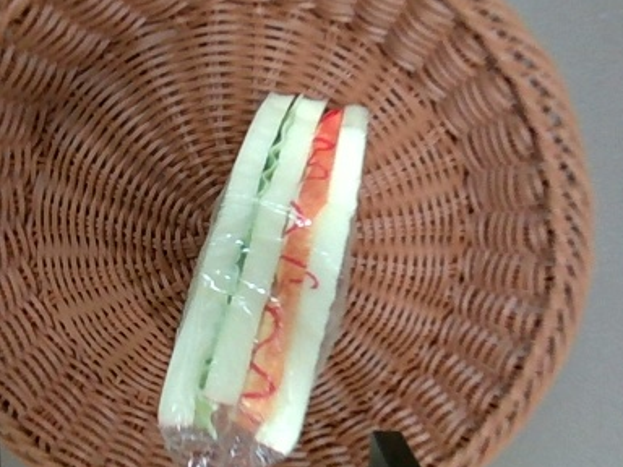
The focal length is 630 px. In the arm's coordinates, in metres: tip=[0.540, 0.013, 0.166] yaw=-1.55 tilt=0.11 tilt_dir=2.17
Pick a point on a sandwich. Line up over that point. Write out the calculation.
Sandwich: at (268, 282)
Going straight down, the gripper lands at: (212, 362)
Error right in the image ≈ 0.018 m
Error up in the image ≈ 0.021 m
Image right, in the arm's axes = (cos(yaw), sin(yaw)) = (cos(-1.55), sin(-1.55)) = (0.021, -1.000)
Image up, in the arm's axes = (-sin(yaw), cos(yaw)) = (1.000, 0.021)
Move = error right × image right + error up × image up = 0.018 × (0.021, -1.000) + 0.021 × (1.000, 0.021) = (0.021, -0.018) m
Goal = tip + move = (0.540, 0.013) + (0.021, -0.018) = (0.561, -0.005) m
Length of the move = √(0.021² + (-0.018)²) = 0.028 m
Lined up to begin with (within 0.02 m)? 0.028 ≥ 0.02, so no
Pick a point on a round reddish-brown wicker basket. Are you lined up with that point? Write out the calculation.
Round reddish-brown wicker basket: at (36, 180)
Going straight down, the gripper lands at: (212, 362)
Error right in the image ≈ -0.101 m
Error up in the image ≈ 0.047 m
Image right, in the arm's axes = (cos(yaw), sin(yaw)) = (cos(-1.55), sin(-1.55)) = (0.021, -1.000)
Image up, in the arm's axes = (-sin(yaw), cos(yaw)) = (1.000, 0.021)
Move = error right × image right + error up × image up = -0.101 × (0.021, -1.000) + 0.047 × (1.000, 0.021) = (0.045, 0.102) m
Goal = tip + move = (0.540, 0.013) + (0.045, 0.102) = (0.585, 0.115) m
Length of the move = √(0.045² + 0.102²) = 0.111 m
Lined up (within 0.02 m)? 0.111 ≥ 0.02, so no
